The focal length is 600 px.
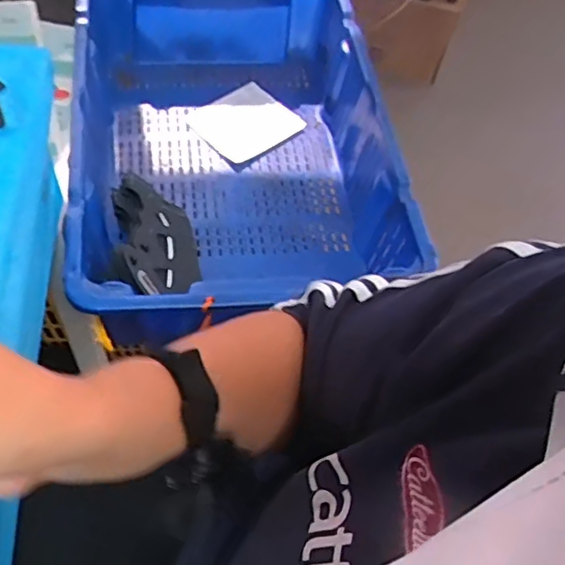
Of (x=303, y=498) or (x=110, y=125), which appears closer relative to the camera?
(x=303, y=498)

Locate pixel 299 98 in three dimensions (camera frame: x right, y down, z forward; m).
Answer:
(0.031, -0.350, 1.151)

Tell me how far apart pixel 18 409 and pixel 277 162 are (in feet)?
2.770

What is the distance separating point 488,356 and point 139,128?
90.3 centimetres

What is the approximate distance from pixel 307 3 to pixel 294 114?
0.682ft

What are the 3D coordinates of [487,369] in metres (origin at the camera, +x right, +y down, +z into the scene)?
(0.091, 0.039, 0.269)

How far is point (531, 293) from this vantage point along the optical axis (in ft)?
0.899

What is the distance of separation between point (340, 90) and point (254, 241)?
0.346 metres

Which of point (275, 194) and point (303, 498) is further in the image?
point (275, 194)

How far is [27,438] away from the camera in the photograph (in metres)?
0.244

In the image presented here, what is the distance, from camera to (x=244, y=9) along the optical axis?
111.5 cm

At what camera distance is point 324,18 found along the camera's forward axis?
1130 mm

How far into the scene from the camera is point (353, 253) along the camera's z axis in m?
0.942

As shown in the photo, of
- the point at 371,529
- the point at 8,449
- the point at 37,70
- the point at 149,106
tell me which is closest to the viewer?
the point at 8,449

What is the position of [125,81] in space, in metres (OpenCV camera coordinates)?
(-0.302, -0.385, 1.147)

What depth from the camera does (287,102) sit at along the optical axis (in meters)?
1.133

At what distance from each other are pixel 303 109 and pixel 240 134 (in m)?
0.128

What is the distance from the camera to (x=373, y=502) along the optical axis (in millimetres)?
295

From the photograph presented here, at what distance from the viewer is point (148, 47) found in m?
1.122

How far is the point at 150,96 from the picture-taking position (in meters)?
1.123

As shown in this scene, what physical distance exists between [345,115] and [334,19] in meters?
0.173

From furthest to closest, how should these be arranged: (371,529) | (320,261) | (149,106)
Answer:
1. (149,106)
2. (320,261)
3. (371,529)

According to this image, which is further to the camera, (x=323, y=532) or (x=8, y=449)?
(x=323, y=532)
